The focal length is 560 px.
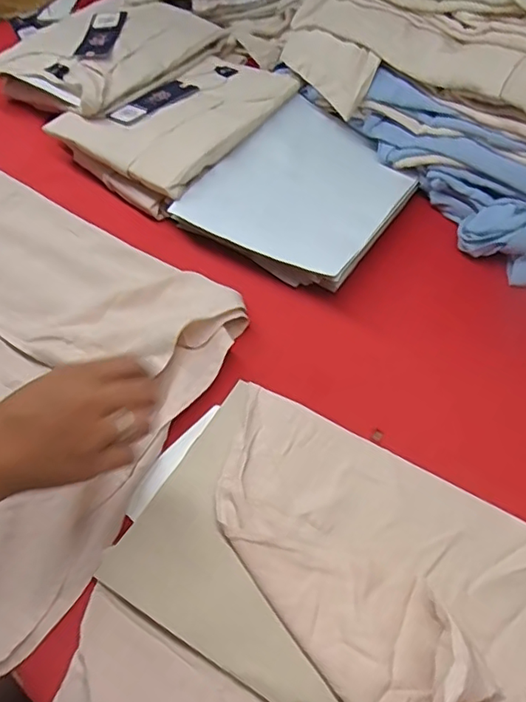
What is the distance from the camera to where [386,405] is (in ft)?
1.712

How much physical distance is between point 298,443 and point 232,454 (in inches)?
2.25

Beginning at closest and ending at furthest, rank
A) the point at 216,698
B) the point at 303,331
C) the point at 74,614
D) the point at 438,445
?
the point at 216,698 < the point at 74,614 < the point at 438,445 < the point at 303,331

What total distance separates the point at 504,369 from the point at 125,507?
14.66 inches

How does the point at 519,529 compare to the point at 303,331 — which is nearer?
the point at 519,529

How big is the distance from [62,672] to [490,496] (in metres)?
0.355

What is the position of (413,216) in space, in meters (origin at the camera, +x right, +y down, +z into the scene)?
(0.171, -0.152, 0.637)

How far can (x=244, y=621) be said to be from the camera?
15.79 inches

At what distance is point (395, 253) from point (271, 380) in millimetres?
208

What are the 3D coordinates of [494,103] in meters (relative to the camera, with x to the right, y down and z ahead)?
(0.226, -0.242, 0.548)

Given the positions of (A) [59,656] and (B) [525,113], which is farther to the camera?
(B) [525,113]

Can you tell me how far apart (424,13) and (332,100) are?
0.414 feet

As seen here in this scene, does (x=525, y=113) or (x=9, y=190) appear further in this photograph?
(x=9, y=190)

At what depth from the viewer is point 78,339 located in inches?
21.68

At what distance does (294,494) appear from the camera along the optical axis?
1.468ft

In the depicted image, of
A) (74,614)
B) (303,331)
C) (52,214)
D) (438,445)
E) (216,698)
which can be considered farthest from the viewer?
(52,214)

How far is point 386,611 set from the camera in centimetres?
39.3

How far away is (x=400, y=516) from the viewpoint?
0.436 metres

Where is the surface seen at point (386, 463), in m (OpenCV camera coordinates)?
(0.102, 0.093, 0.462)

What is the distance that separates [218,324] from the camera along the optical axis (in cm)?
52.6

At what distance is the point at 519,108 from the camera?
1.712 ft

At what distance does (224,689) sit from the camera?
1.258ft

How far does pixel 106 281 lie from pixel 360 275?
270 mm
